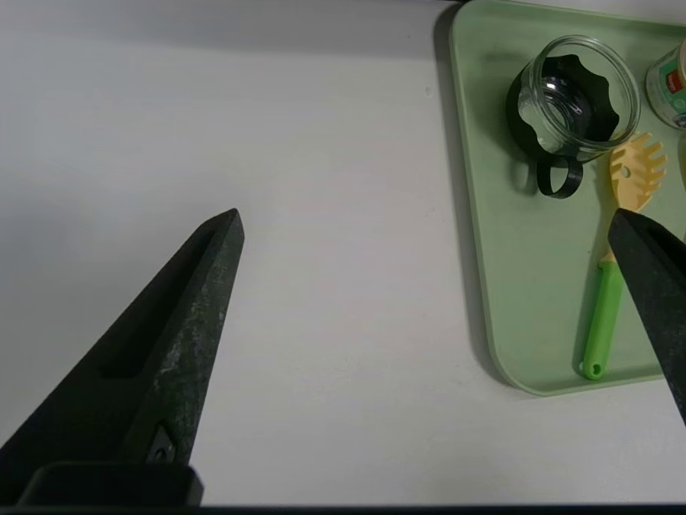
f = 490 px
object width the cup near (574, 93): 8.6 cm
